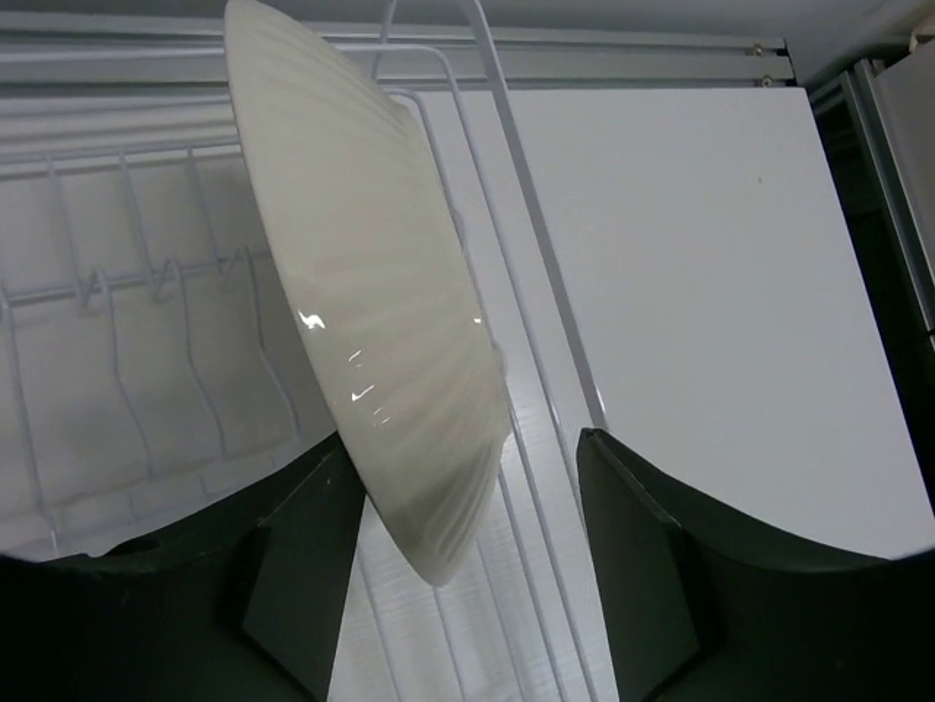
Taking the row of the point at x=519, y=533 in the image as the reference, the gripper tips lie above it.
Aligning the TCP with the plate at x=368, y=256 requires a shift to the left.
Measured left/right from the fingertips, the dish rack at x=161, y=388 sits 0.153 m left.
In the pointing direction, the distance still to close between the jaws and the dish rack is 0.094 m.
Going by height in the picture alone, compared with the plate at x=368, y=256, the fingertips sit lower.
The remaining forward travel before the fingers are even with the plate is 0.017 m.
